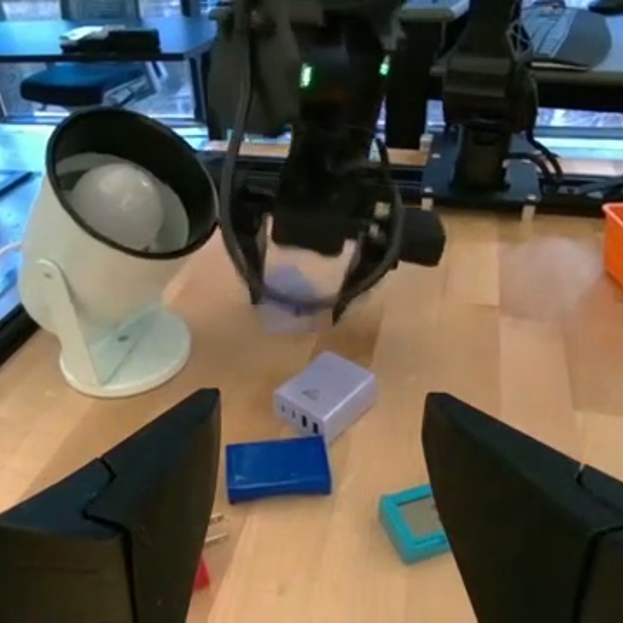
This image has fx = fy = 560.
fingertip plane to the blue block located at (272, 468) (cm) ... 19
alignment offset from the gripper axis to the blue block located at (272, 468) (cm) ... 1 left, 14 down
